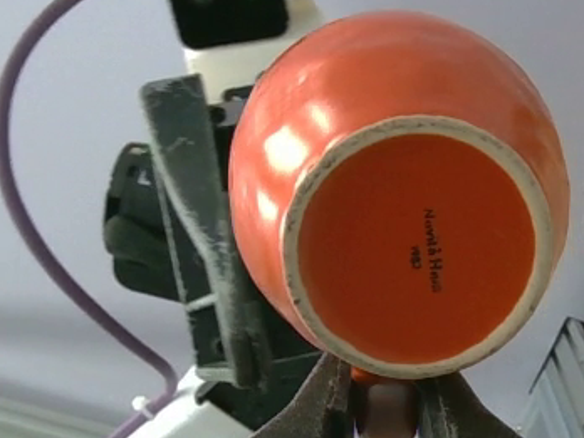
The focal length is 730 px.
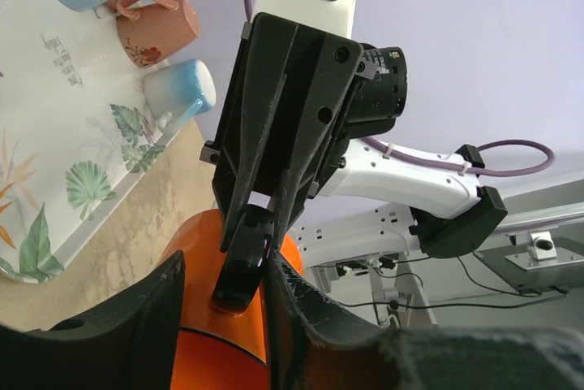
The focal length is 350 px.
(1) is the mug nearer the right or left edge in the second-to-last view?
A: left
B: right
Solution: B
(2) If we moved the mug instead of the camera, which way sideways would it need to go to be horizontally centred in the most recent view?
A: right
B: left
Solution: A
